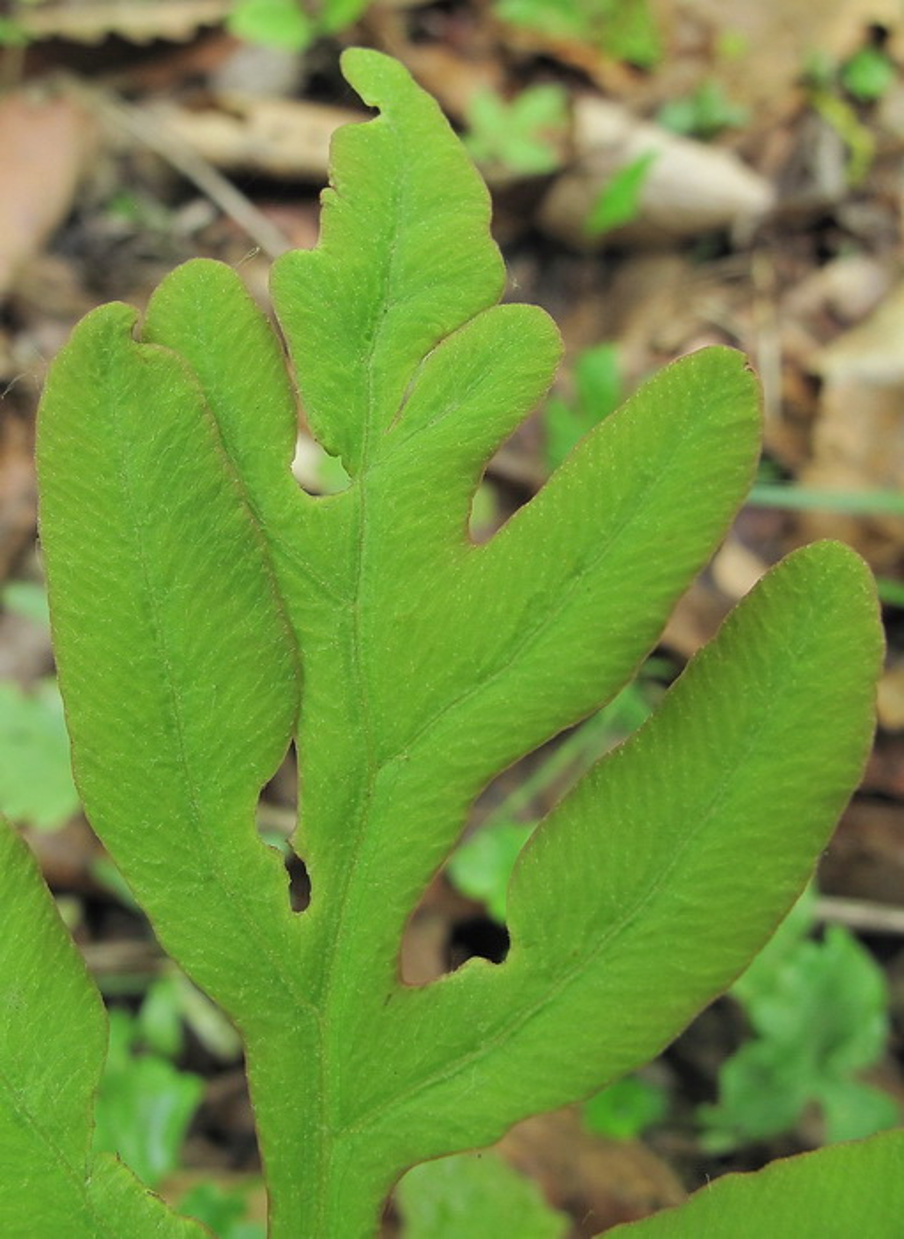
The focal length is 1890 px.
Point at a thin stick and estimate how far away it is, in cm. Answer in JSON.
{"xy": [186, 165], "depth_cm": 32.5}
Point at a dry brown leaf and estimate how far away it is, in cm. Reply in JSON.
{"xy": [667, 183], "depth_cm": 33.4}
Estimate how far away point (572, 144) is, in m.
0.34
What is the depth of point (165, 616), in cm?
12.2
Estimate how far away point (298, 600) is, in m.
0.12
